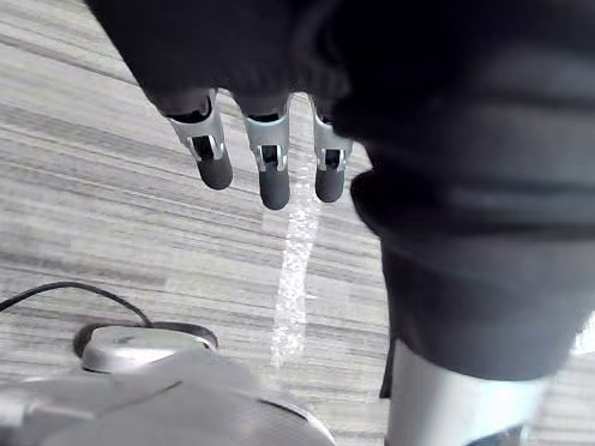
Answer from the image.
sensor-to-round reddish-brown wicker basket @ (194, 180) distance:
Can't see any round reddish-brown wicker basket
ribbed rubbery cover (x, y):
(499, 124)
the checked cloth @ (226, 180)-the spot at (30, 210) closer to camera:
Checked cloth not found
